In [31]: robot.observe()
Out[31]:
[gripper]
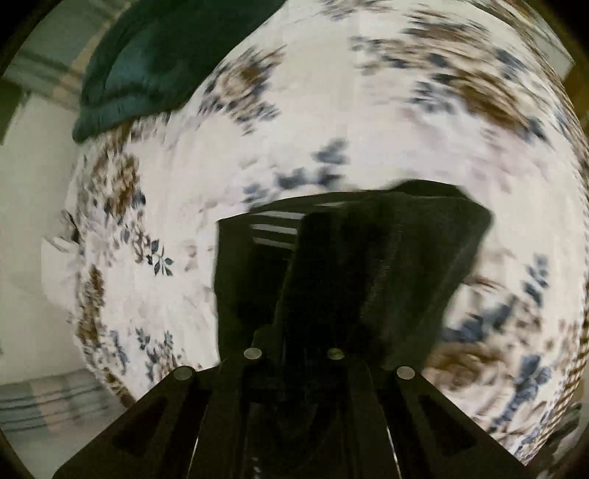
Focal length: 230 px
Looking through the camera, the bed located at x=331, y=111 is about two hundred ninety-one millimetres away.
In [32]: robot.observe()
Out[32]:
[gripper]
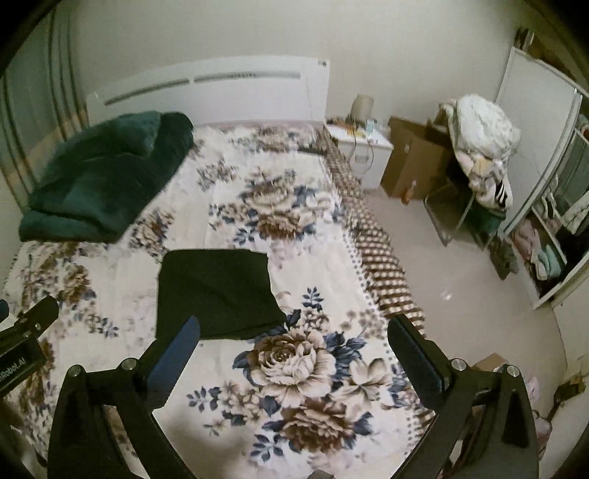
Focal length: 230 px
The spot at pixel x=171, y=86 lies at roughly one thousand fifteen millimetres from the camera.
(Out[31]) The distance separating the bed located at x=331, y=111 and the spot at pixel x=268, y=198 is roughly one hundred sixty-four millimetres.
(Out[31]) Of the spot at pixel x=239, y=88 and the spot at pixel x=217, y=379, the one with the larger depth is the spot at pixel x=239, y=88.
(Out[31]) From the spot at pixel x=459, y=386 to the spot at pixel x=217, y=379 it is three hundred seventeen millimetres.
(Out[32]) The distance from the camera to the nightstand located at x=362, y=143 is one thousand three hundred twenty-five millimetres.
